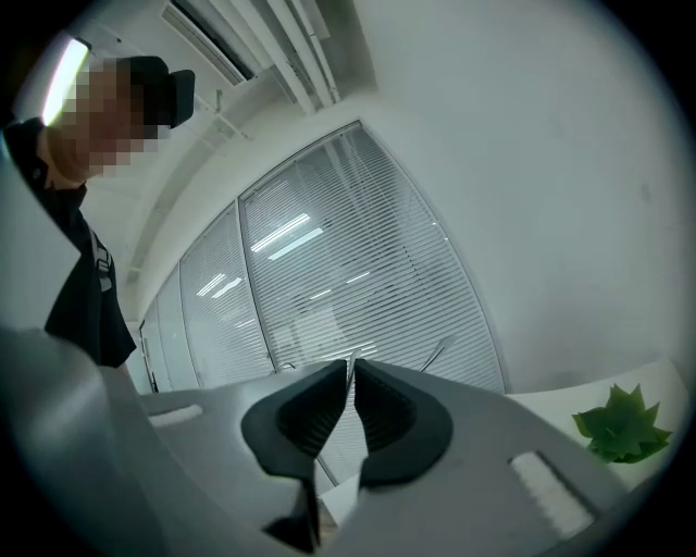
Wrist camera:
Operator: Which of the spot at pixel (422, 234) and the spot at pixel (255, 203) is at the greater distance from the camera?
Robot: the spot at pixel (255, 203)
Operator: Depth of the spot at pixel (335, 354) from the viewer? (in mm)
Robot: ~685 millimeters
Operator: what depth is the spot at pixel (434, 140) at
(in mm)
Robot: ~590 millimeters
Operator: what is distance between the spot at pixel (255, 203) and the spot at pixel (335, 354)
(in mm)
Robot: ~1048 millimeters
Operator: Distance of the spot at pixel (389, 325) from the lens? (in mm)
Robot: ~632 millimeters
Operator: Tell me how far into the scene the spot at pixel (463, 147) sits, measured from the camera. (in mm)
Robot: ~495 millimeters
